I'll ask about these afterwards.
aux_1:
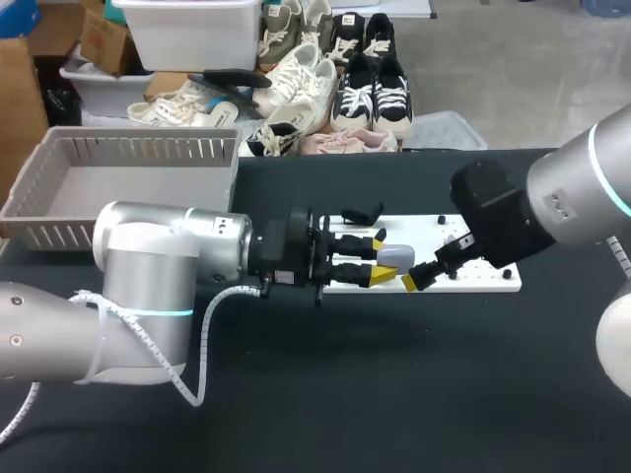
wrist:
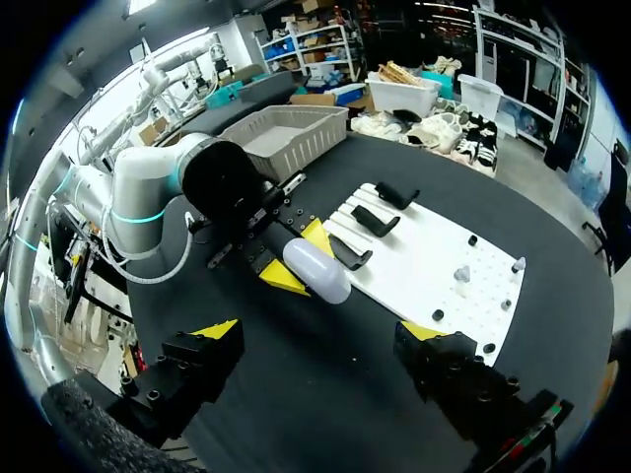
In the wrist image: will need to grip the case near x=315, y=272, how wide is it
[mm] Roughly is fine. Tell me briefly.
Looks like 23 millimetres.
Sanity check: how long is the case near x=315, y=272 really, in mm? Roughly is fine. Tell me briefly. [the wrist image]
Best guess, 55 millimetres.
